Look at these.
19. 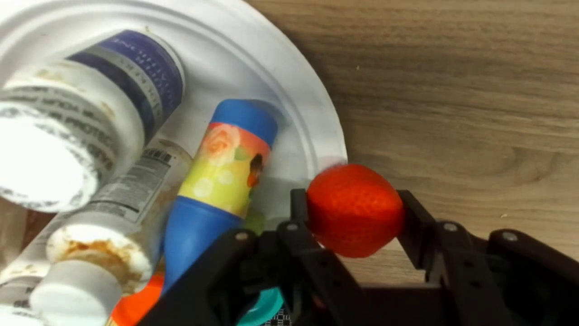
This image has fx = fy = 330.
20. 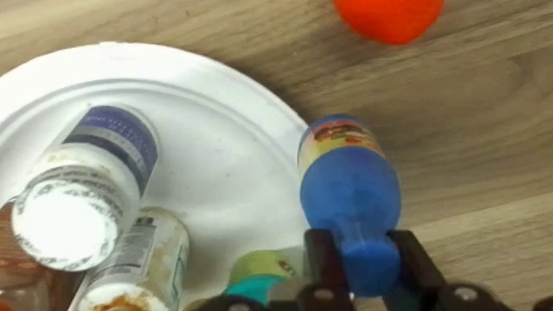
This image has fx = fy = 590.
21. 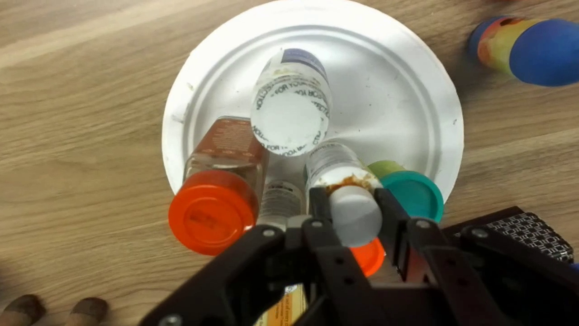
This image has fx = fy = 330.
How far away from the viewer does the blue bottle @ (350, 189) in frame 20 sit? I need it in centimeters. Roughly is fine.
19

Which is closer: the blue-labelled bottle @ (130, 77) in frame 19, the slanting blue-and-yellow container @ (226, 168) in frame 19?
blue-labelled bottle

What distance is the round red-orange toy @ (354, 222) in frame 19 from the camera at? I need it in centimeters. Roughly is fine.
15

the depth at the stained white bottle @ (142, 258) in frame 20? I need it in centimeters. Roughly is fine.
26

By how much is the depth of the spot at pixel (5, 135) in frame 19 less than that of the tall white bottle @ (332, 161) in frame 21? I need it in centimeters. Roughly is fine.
9

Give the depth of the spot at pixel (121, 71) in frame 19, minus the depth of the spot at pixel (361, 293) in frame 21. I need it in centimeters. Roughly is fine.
4

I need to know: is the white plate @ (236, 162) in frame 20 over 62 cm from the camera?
no

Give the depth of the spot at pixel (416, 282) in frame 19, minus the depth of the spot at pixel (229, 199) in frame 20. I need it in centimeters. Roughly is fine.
-6

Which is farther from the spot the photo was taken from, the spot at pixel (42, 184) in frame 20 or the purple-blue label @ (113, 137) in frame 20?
purple-blue label @ (113, 137) in frame 20

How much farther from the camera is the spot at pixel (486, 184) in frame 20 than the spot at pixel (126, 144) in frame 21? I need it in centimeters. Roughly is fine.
4

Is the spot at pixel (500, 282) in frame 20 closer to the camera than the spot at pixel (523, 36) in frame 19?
no

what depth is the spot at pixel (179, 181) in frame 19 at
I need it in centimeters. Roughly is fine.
17

